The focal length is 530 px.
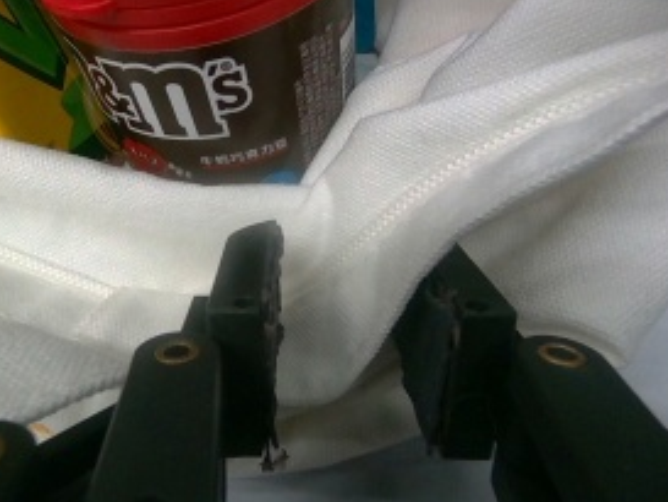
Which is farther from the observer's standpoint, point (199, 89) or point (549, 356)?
point (199, 89)

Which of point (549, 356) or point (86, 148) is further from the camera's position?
point (86, 148)

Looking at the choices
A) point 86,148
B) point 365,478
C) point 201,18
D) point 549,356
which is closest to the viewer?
point 549,356

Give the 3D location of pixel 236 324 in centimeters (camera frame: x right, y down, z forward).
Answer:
(-1.2, 0.9, 6.4)

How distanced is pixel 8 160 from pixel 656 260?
134 mm

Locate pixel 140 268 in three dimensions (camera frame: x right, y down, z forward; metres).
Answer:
(-0.041, 0.004, 0.109)

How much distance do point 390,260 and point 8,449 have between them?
0.181 feet

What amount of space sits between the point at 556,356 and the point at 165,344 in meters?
0.047

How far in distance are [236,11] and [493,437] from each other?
78mm

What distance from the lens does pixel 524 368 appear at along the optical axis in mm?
64

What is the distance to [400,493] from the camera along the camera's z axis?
107 millimetres

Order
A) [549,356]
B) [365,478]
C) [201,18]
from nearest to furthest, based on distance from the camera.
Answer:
[549,356] < [201,18] < [365,478]

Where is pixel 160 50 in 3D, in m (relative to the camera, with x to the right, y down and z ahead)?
(-0.031, -0.035, 0.091)

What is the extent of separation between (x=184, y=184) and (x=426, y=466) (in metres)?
0.079

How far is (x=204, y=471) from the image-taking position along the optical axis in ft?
0.146

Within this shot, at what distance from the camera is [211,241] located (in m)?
0.106

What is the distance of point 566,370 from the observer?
2.50 inches

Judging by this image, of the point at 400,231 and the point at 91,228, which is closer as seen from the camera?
the point at 400,231

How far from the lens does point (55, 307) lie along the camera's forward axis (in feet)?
0.354

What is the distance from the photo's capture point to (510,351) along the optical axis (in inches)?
2.71

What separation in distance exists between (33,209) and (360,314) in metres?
0.083

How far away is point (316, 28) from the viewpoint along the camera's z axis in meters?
0.102

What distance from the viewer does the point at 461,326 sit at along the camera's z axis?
0.068 m
